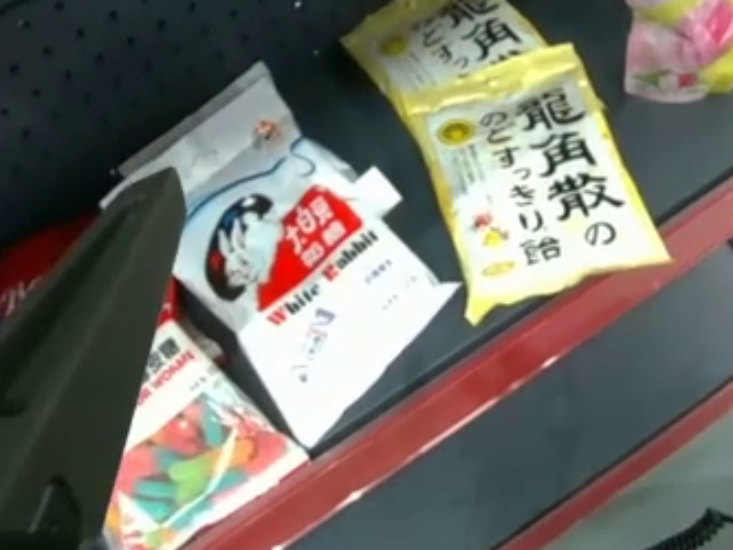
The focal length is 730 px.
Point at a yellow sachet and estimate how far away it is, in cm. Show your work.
Location: (549, 221)
Edge pixels: (441, 206), (617, 150)
Apparent size = sqrt((617 - 441)^2 + (206 - 150)^2) = 185 px
Actual size: about 12.4 cm
Distance = focal length * actual size / apparent size = 730 * 12.4 / 185 = 48.9 cm
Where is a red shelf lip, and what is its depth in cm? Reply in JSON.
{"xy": [249, 537], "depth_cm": 44.4}
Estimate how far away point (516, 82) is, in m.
0.538
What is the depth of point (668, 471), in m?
0.878
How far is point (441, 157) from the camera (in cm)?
51.1
